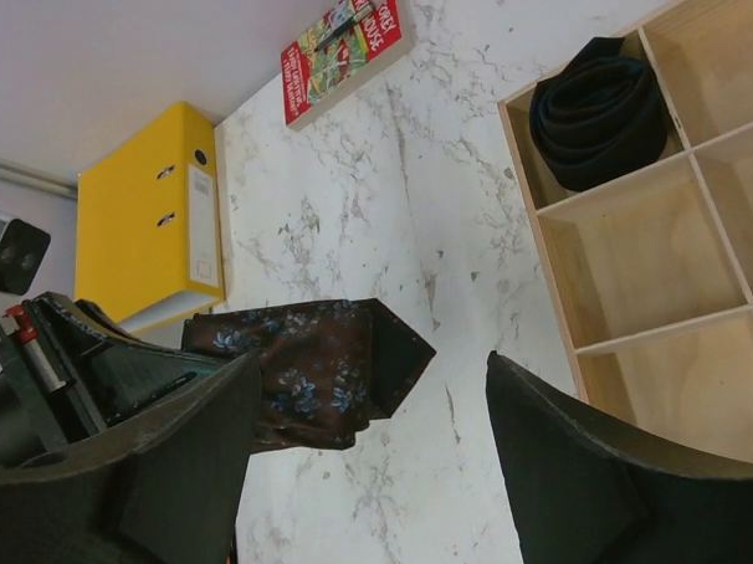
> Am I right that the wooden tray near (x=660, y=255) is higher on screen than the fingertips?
Yes.
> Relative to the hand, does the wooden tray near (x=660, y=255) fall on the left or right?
The answer is right.
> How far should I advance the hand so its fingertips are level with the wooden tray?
Still 0.176 m.
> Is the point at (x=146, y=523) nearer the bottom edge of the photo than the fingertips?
Yes.
